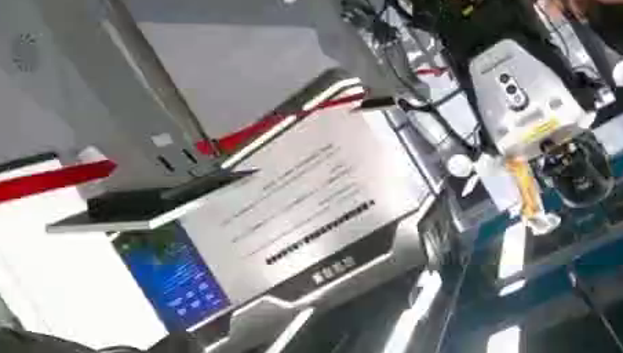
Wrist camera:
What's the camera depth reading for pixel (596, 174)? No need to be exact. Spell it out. one hundred ninety-three centimetres
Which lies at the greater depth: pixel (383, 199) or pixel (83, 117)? pixel (383, 199)
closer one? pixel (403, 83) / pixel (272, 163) pixel (403, 83)
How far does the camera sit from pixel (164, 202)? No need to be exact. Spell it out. one hundred twenty-eight centimetres
